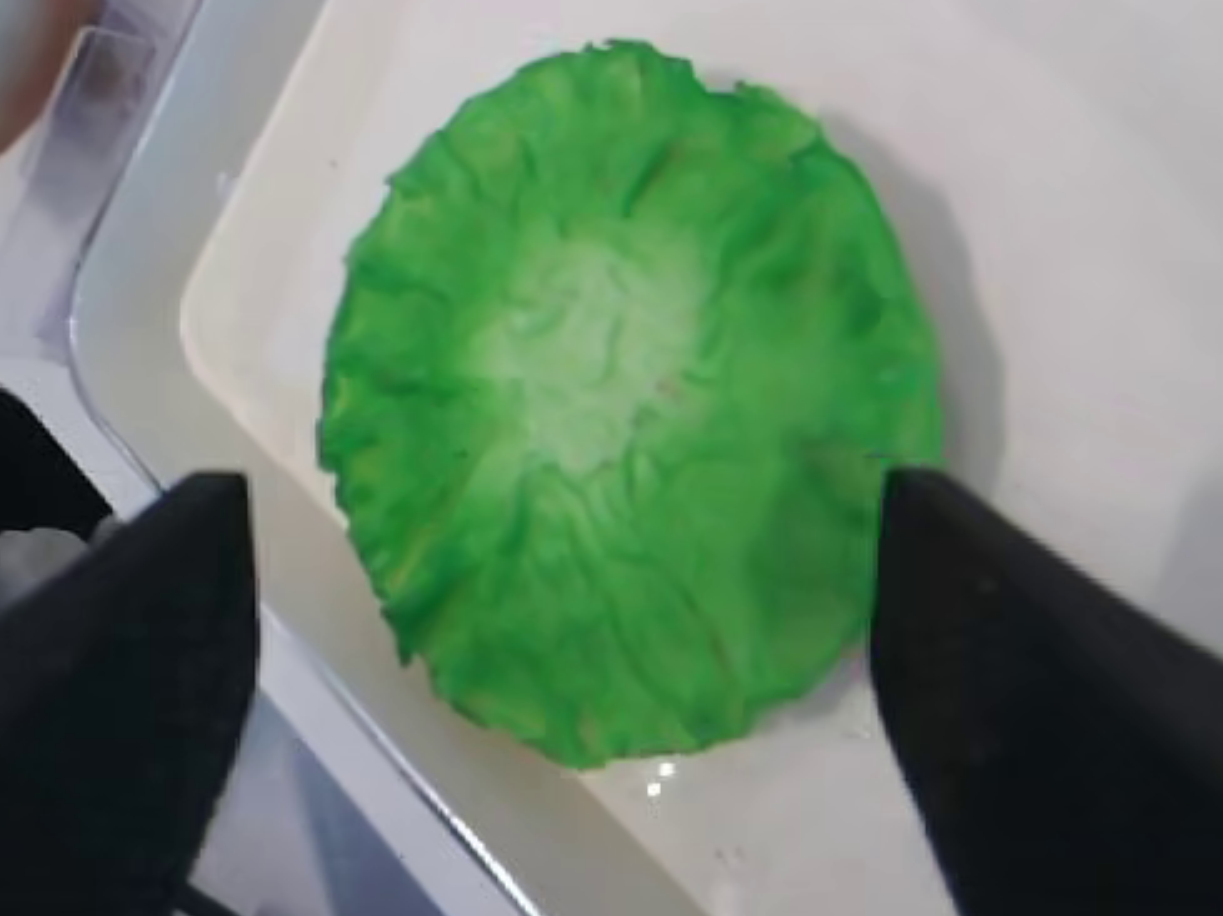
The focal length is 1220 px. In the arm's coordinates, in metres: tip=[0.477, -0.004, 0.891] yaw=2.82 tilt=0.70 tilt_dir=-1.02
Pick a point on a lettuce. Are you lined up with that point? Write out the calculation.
Lettuce: pixel (624, 389)
Spot straight below the gripper: (822, 488)
Gap right in the picture ≈ -0.031 m
Gap up in the picture ≈ 0.015 m
Picture right, in the arm's axes = (cos(yaw), sin(yaw)) = (cos(2.82), sin(2.82)) = (-0.949, 0.316)
Picture up, in the arm's axes = (-sin(yaw), cos(yaw)) = (-0.316, -0.949)
Move = gap right × picture right + gap up × picture up = -0.031 × (-0.949, 0.316) + 0.015 × (-0.316, -0.949) = (0.025, -0.024) m
New position = tip + move = (0.477, -0.004) + (0.025, -0.024) = (0.502, -0.028) m
Length of the move = √(0.025² + (-0.024)²) = 0.035 m
Lined up (within 0.02 m)? 0.035 ≥ 0.02, so no
